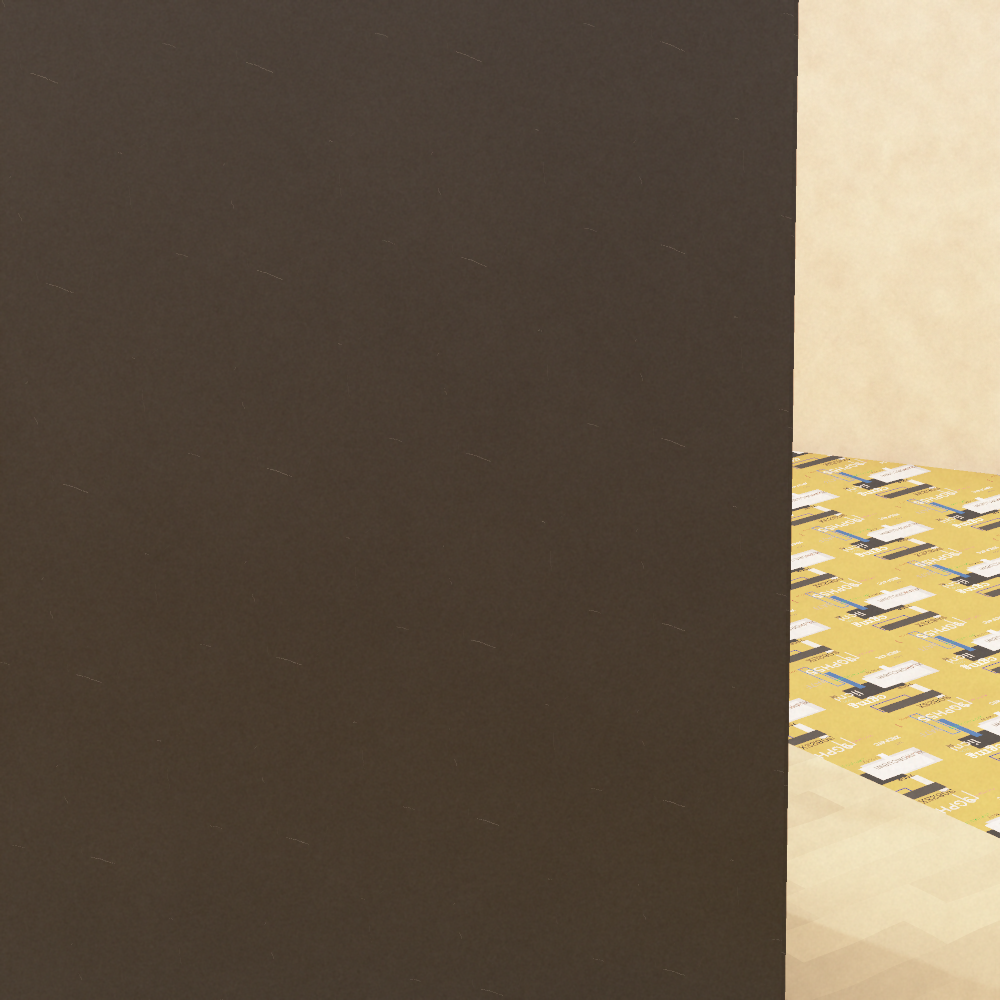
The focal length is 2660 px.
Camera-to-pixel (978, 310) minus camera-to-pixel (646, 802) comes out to 290 cm.
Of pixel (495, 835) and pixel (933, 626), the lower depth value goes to pixel (495, 835).
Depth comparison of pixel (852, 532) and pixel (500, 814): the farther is pixel (852, 532).
